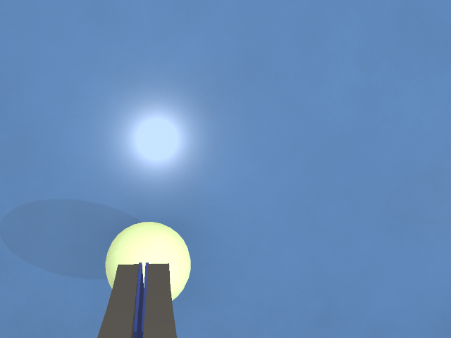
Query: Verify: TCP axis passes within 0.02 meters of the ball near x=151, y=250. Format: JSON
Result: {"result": false}
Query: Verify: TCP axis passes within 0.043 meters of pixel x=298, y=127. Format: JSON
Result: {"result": false}
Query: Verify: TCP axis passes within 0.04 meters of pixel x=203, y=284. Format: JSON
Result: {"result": false}
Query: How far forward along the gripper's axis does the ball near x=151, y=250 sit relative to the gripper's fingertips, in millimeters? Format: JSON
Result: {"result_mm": 50}
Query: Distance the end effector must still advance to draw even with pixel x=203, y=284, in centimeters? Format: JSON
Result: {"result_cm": 7.1}
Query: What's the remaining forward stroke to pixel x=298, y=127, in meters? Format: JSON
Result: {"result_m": 0.110}
